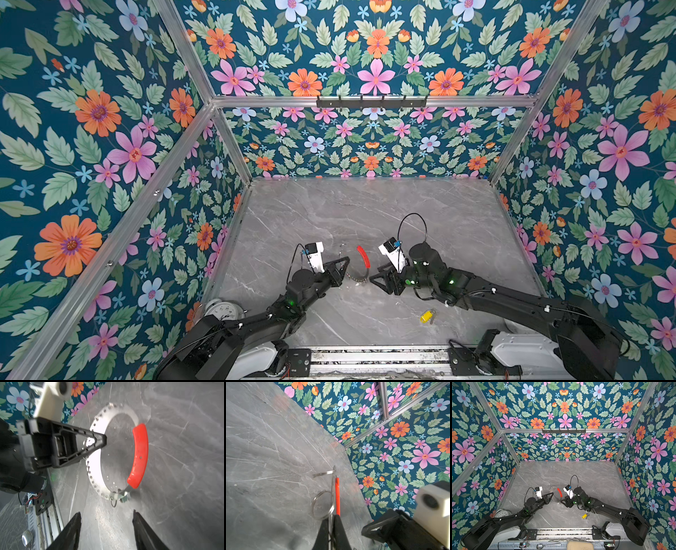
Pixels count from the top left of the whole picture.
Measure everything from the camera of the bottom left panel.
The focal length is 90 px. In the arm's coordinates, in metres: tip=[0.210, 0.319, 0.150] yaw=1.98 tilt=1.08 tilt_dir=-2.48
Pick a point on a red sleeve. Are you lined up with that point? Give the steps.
Red sleeve: at (140, 455)
Going straight down, the gripper lands at: (133, 521)
Error right in the picture ~ 0.044 m
Error up in the picture ~ 0.066 m
Picture right, in the arm's axes = (cos(yaw), sin(yaw)) = (cos(1.98), sin(1.98)) = (-0.398, 0.917)
Picture up, in the arm's axes = (-sin(yaw), cos(yaw)) = (-0.917, -0.398)
Move = error right * picture right + error up * picture up = 0.044 * (-0.398, 0.917) + 0.066 * (-0.917, -0.398) = (-0.078, 0.014) m
Goal = tip + move = (0.210, 0.319) + (-0.078, 0.014) = (0.132, 0.333) m
Length of the move = sqrt((-0.078)**2 + 0.014**2) = 0.079 m
Lined up (within 0.02 m)? 0.079 >= 0.02, so no
